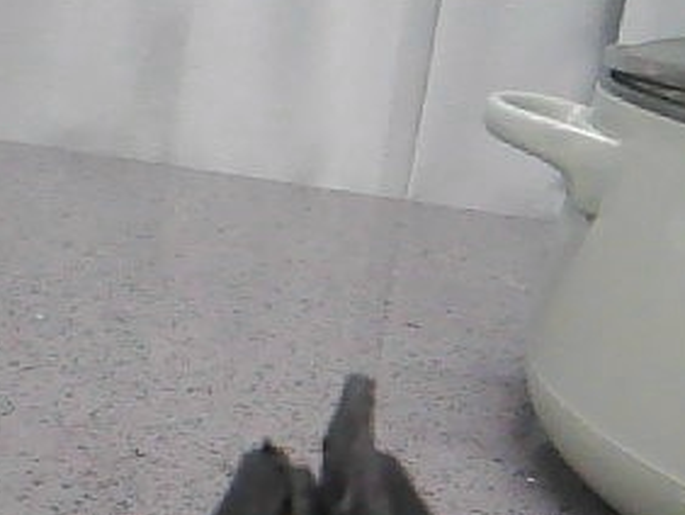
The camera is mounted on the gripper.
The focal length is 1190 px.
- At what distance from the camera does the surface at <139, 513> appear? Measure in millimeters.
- approx. 345 millimeters
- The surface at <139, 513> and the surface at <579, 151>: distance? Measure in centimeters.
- approx. 17.1 centimeters
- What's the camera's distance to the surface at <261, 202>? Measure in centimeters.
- approx. 73.2 centimeters
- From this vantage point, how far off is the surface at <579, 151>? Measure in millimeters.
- approx. 367 millimeters
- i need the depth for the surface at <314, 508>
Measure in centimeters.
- approx. 11.9 centimeters
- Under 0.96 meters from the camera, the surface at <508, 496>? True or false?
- true
